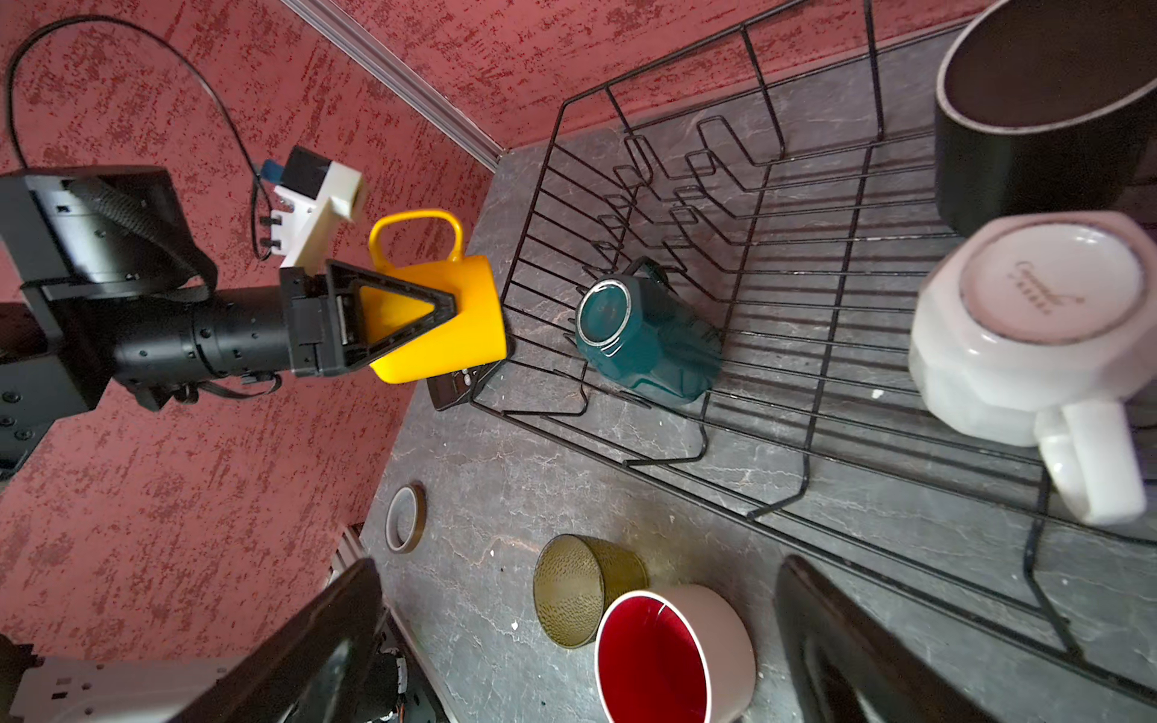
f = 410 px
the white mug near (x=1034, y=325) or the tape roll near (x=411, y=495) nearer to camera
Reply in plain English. The white mug sits closer.
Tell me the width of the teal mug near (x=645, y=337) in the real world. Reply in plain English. 78 millimeters wide.
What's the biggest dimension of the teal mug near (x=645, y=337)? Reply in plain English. I'd put the teal mug near (x=645, y=337) at 123 millimeters.
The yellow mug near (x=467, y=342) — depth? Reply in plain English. Around 299 millimeters.
